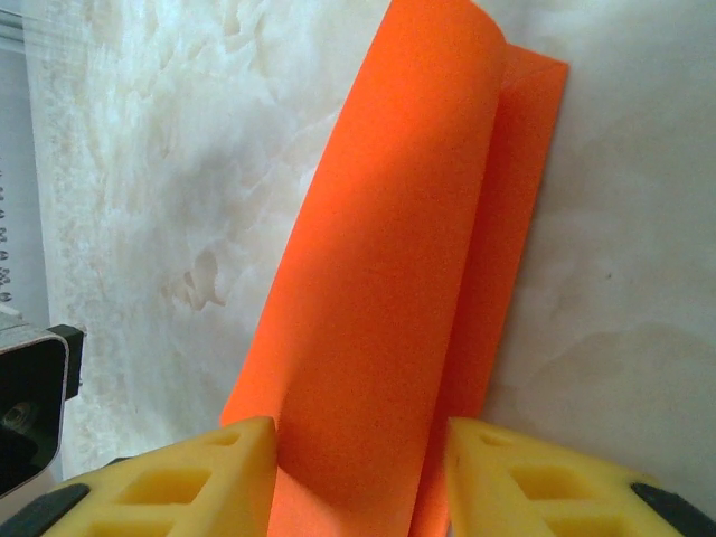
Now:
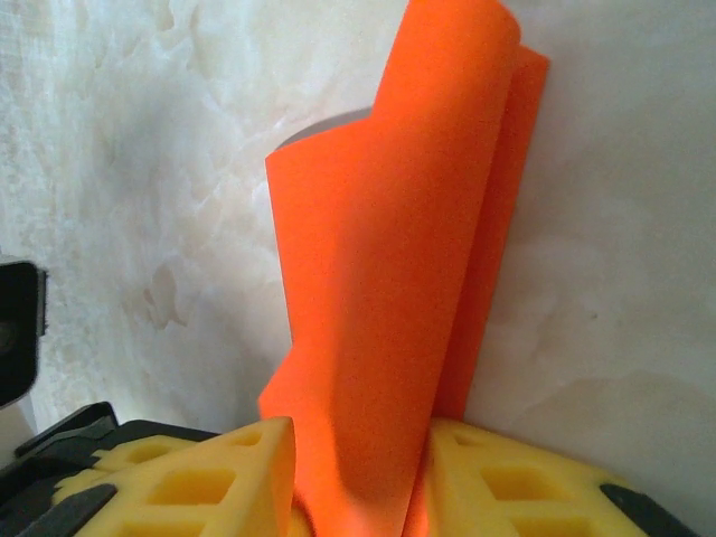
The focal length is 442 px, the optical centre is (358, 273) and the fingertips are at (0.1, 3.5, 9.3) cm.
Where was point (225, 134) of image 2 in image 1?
[279, 127]
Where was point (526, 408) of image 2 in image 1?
[545, 363]
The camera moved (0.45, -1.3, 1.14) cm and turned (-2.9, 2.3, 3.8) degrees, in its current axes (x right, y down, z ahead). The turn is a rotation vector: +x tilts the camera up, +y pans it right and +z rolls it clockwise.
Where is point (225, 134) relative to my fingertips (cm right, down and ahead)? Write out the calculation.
In image 1: (279, 127)
Lens distortion: small
Corrected for the turn = (279, 127) rotated by (2.9, -2.3, -3.8) degrees = (248, 107)
Shift in y = 107 − 134 = -27 px
Pixels from centre = 107 − 273 = -166 px
Depth = (focal length × move down − pixels from centre × move ahead) / shift = (442 × (-1.3) − (-166) × 1.14) / (-27) = (-574.6 − (-189.24)) / (-27) = -385.36 / (-27) = 14.3 cm
Right of the camera = (x − centre x) × depth / focal length = (225 − 358) × 14.3 / 442 = -4.3 cm
Down from the camera = (y − centre y) × depth / focal length = (134 − 273) × 14.3 / 442 = -4.5 cm
Offset = (right, down, depth) − fingertips = (-4.3, -4.5, 14.3) − (0.1, 3.5, 9.3) = (-4.4, -8.0, 5.0) cm
Would the fingertips close on that exact spot? no
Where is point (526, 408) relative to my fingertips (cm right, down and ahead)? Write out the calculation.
In image 1: (545, 363)
Lens distortion: small
Corrected for the turn = (545, 363) rotated by (2.9, -2.3, -3.8) degrees = (528, 327)
Shift in y = 327 − 408 = -81 px
Pixels from centre = 327 − 273 = 54 px
Depth = (focal length × move down − pixels from centre × move ahead) / shift = (442 × (-1.3) − 54 × 1.14) / (-81) = (-574.6 − 61.56) / (-81) = -636.16 / (-81) = 7.9 cm
Right of the camera = (x − centre x) × depth / focal length = (526 − 358) × 7.9 / 442 = 3.0 cm
Down from the camera = (y − centre y) × depth / focal length = (408 − 273) × 7.9 / 442 = 2.4 cm
Offset = (right, down, depth) − fingertips = (3.0, 2.4, 7.9) − (0.1, 3.5, 9.3) = (2.9, -1.1, -1.4) cm
Would the fingertips close on that exact spot? maybe
